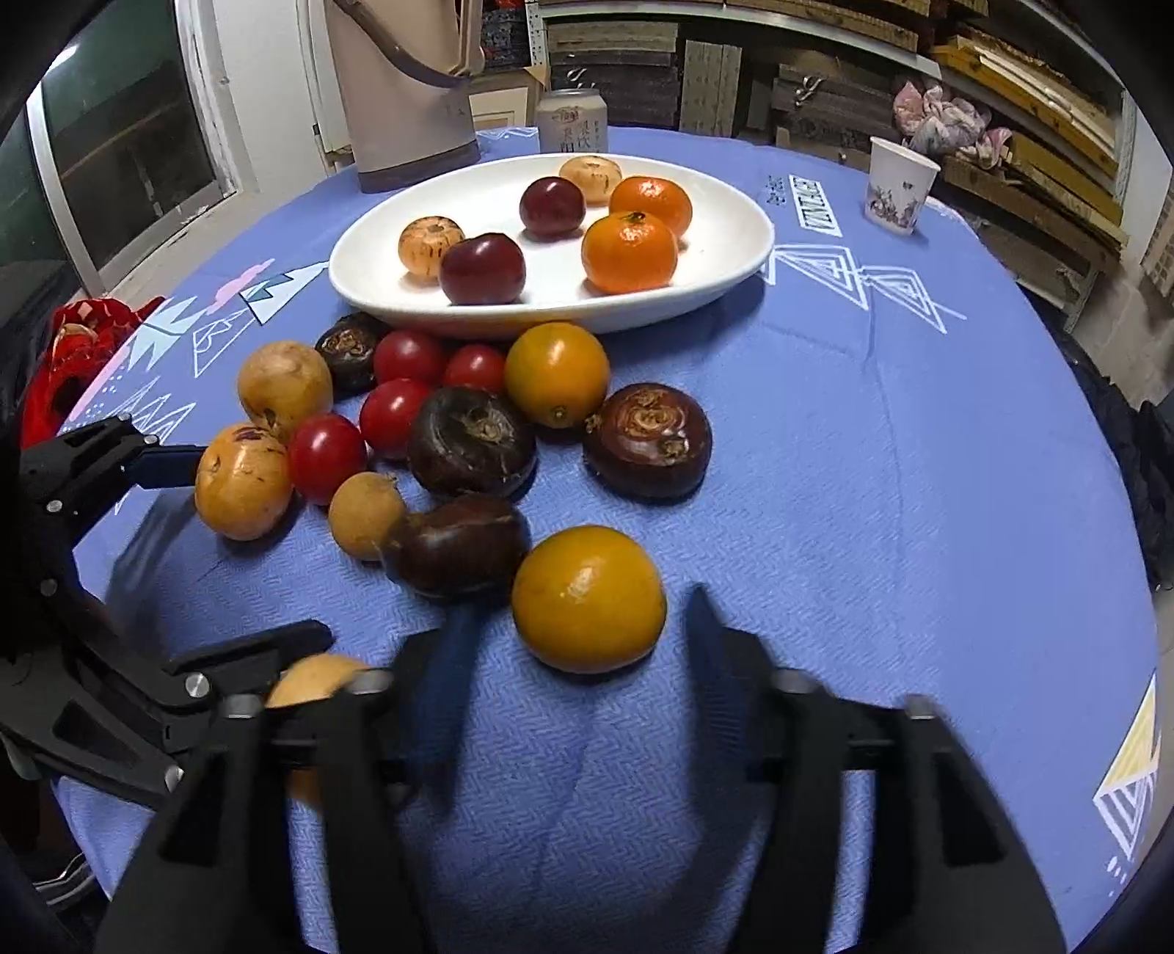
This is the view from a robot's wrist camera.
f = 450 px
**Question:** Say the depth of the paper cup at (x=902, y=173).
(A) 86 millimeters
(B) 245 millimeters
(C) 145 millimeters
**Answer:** B

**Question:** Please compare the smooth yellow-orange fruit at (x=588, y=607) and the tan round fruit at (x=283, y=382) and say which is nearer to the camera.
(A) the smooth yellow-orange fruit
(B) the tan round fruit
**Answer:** A

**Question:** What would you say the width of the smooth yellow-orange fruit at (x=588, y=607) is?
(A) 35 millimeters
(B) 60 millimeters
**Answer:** A

